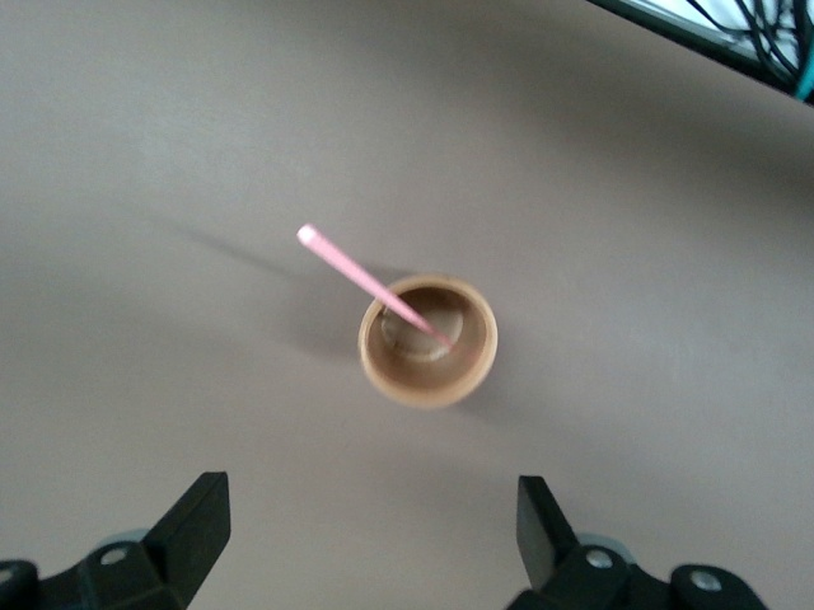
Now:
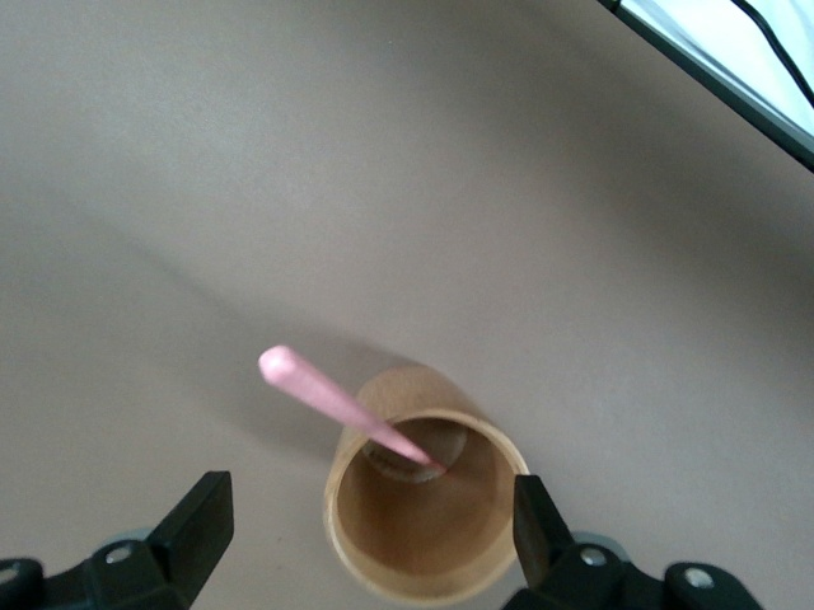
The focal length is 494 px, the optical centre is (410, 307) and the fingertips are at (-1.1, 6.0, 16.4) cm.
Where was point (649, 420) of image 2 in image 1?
[605, 281]
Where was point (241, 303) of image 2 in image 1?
[276, 256]
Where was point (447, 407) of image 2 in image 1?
[434, 277]
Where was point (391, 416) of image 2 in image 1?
[394, 287]
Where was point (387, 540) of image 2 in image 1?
[410, 383]
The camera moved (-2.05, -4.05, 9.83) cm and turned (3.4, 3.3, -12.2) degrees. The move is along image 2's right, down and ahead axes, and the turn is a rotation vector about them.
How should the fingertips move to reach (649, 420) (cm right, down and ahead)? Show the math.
In image 1: (605, 281)
Lens distortion: small
Without the rotation = (605, 281) rotated by (-3.4, -3.3, 12.2) degrees = (571, 348)
Shift in x = 571 - 649 = -78 px
Pixels from centre = 571 - 410 = 161 px
Depth = (focal length * move right - pixels from centre * move ahead) / shift = (494 * (-2.05) - 161 * 9.83) / (-78) = (-1012.7 - 1582.63) / (-78) = -2595.33 / (-78) = 33.3 cm
Right of the camera ≈ 16.2 cm
Down from the camera ≈ 7.7 cm
Offset = (right, down, depth) - fingertips = (16.2, 7.7, 33.3) - (-1.1, 6.0, 16.4) = (17.3, 1.7, 16.9) cm
Between the fingers? no
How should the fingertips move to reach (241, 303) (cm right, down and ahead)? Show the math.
In image 1: (276, 256)
Lens distortion: small
Without the rotation = (276, 256) rotated by (-3.4, -3.3, 12.2) degrees = (257, 254)
Shift in y = 254 - 303 = -49 px
Pixels from centre = 254 - 307 = -53 px
Depth = (focal length * move down - pixels from centre * move ahead) / shift = (494 * (-4.05) - (-53) * 9.83) / (-49) = (-2000.7 - (-520.99)) / (-49) = -1479.71 / (-49) = 30.2 cm
Right of the camera = (x - centre x) * depth / focal length = (241 - 410) * 30.2 / 494 = -10.3 cm
Down from the camera = (y - centre y) * depth / focal length = (303 - 307) * 30.2 / 494 = -0.2 cm
Offset = (right, down, depth) - fingertips = (-10.3, -0.2, 30.2) - (-1.1, 6.0, 16.4) = (-9.2, -6.2, 13.8) cm
Between the fingers? no
